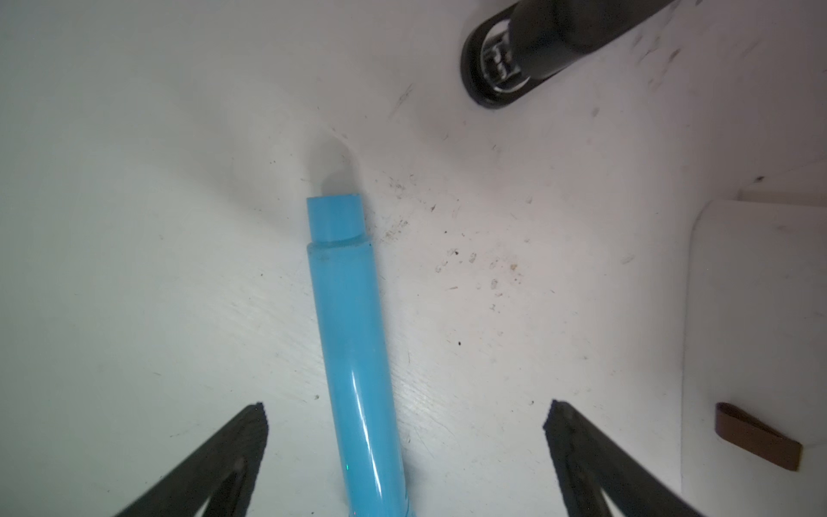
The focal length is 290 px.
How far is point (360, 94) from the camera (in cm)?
13.7
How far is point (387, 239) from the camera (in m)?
0.156
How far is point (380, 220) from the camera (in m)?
0.153
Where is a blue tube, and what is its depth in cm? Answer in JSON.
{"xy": [340, 250], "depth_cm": 12.4}
